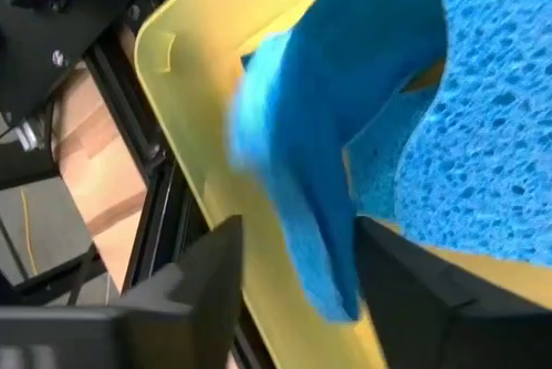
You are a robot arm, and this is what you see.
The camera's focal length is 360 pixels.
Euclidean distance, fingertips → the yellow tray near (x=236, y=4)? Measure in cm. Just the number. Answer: 11.8
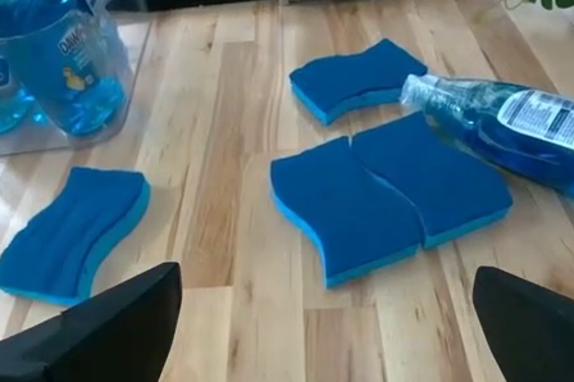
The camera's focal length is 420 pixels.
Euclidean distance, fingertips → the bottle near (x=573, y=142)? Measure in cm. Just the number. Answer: 22.7
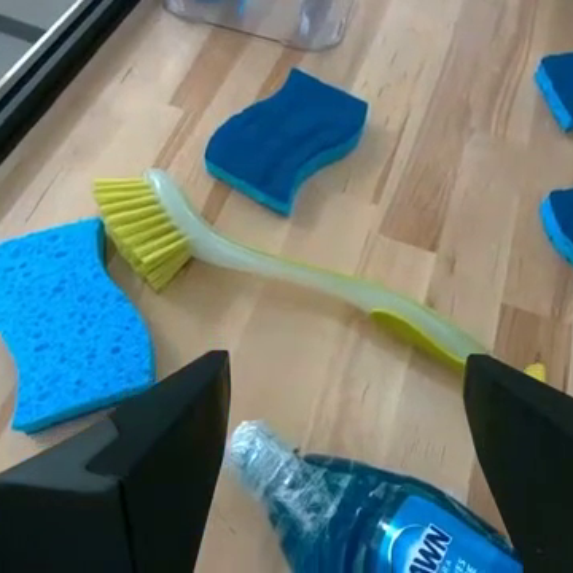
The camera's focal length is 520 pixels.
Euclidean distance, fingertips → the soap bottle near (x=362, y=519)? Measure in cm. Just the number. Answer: 12.5
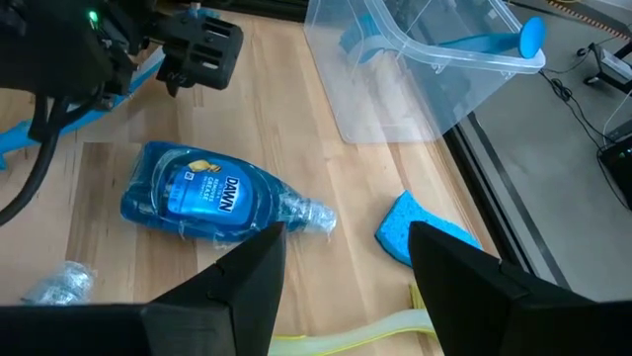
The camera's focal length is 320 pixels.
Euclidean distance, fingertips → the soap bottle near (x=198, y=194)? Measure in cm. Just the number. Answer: 16.8
